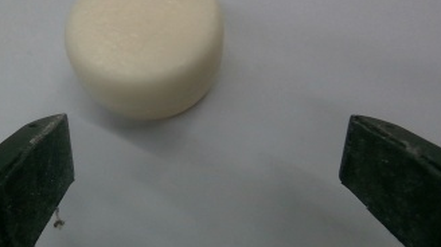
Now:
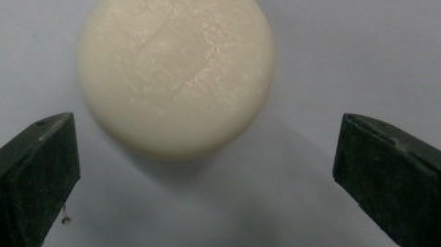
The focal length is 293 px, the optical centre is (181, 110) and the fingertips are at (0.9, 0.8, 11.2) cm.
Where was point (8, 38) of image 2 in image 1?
[6, 57]
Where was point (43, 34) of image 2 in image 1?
[37, 50]
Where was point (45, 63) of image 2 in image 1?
[39, 72]
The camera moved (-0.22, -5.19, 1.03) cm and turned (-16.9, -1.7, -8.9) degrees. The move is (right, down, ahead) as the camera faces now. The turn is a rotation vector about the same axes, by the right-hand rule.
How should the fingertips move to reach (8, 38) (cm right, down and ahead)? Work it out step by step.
In image 1: (6, 57)
Lens distortion: small
Without the rotation = (6, 57) rotated by (16.9, 1.7, 8.9) degrees = (16, -68)
Parallax in y = -68 - 38 = -106 px
Pixels from centre = -68 - 110 = -178 px
Depth = (focal length * move down - pixels from centre * move ahead) / parallax = (293 * (-5.19) - (-178) * 1.03) / (-106) = (-1520.67 - (-183.34)) / (-106) = -1337.33 / (-106) = 12.6 cm
Right of the camera = (x - centre x) * depth / focal length = (8 - 181) * 12.6 / 293 = -7.4 cm
Down from the camera = (y - centre y) * depth / focal length = (38 - 110) * 12.6 / 293 = -3.1 cm
From the fingertips = (right, down, depth) - fingertips = (-7.4, -3.1, 12.6) - (0.9, 0.8, 11.2) = (-8.3, -3.9, 1.4) cm
Would closing now pinch that exact spot? no
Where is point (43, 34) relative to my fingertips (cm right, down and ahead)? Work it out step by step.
In image 1: (37, 50)
Lens distortion: small
Without the rotation = (37, 50) rotated by (16.9, 1.7, 8.9) degrees = (50, -72)
Parallax in y = -72 - 34 = -106 px
Pixels from centre = -72 - 110 = -182 px
Depth = (focal length * move down - pixels from centre * move ahead) / parallax = (293 * (-5.19) - (-182) * 1.03) / (-106) = (-1520.67 - (-187.46)) / (-106) = -1333.21 / (-106) = 12.6 cm
Right of the camera = (x - centre x) * depth / focal length = (43 - 181) * 12.6 / 293 = -5.9 cm
Down from the camera = (y - centre y) * depth / focal length = (34 - 110) * 12.6 / 293 = -3.3 cm
From the fingertips = (right, down, depth) - fingertips = (-5.9, -3.3, 12.6) - (0.9, 0.8, 11.2) = (-6.8, -4.1, 1.4) cm
Would closing now pinch that exact spot? no
